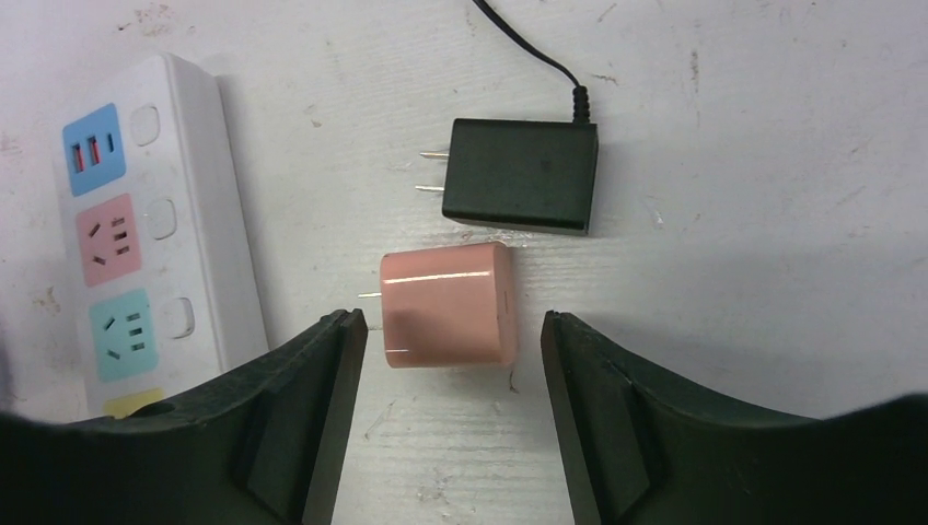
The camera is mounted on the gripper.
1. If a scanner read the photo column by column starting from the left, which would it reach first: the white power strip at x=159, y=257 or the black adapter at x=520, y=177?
The white power strip
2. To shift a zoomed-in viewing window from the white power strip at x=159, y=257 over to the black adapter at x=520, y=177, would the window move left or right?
Right
